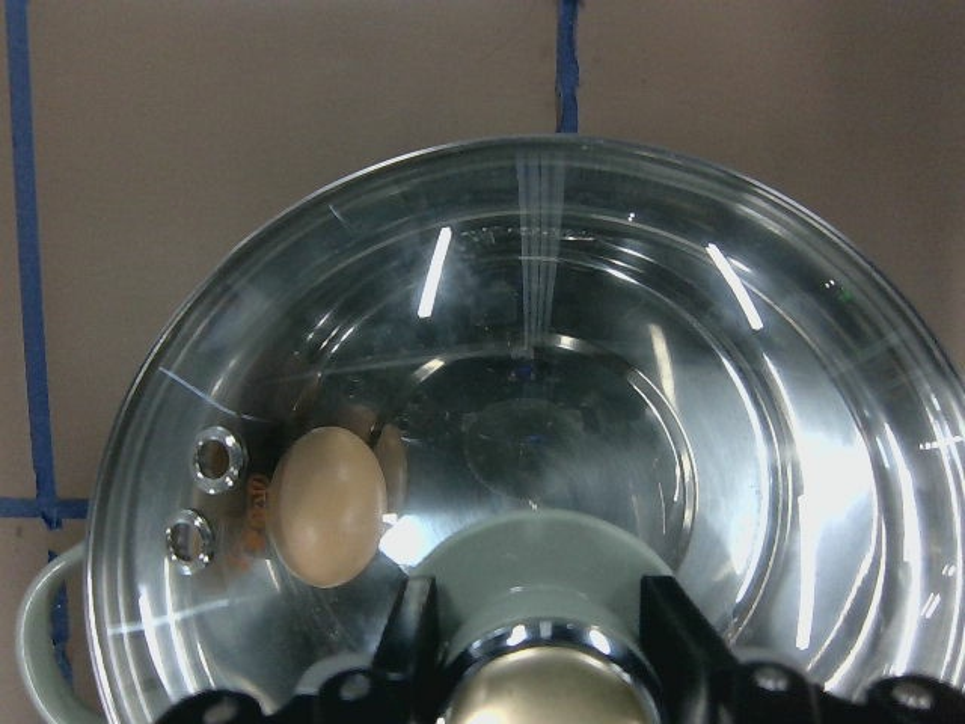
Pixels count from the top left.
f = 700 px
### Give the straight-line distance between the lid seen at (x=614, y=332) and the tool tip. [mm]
143 mm from the fingertips.

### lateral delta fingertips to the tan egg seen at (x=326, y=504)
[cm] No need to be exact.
About 7 cm to the left, I think.

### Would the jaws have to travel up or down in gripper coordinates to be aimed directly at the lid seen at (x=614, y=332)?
You'd move up.

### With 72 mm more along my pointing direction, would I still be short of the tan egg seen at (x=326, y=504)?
yes

